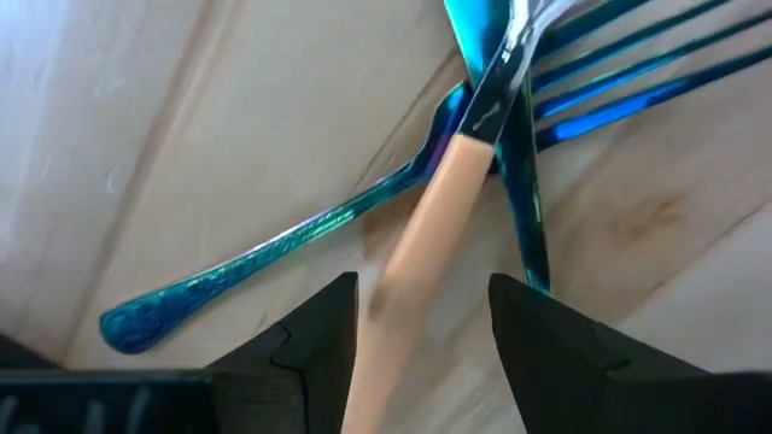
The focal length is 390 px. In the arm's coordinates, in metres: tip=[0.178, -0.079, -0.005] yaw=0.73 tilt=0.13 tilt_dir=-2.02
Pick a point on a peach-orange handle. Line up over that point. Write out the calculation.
Peach-orange handle: at (411, 277)
Where the gripper would land: (425, 288)
Gap right in the image ≈ -0.004 m
Gap up in the image ≈ 0.006 m
Image right, in the arm's axes = (cos(yaw), sin(yaw)) = (cos(0.73), sin(0.73)) = (0.745, 0.667)
Image up, in the arm's axes = (-sin(yaw), cos(yaw)) = (-0.667, 0.745)
Move = gap right × image right + gap up × image up = -0.004 × (0.745, 0.667) + 0.006 × (-0.667, 0.745) = (-0.007, 0.002) m
Goal = tip + move = (0.178, -0.079) + (-0.007, 0.002) = (0.171, -0.077) m
Distance to move = √((-0.007)² + 0.002²) = 0.007 m
Lined up before moving (within 0.02 m)? 0.007 < 0.02, so yes
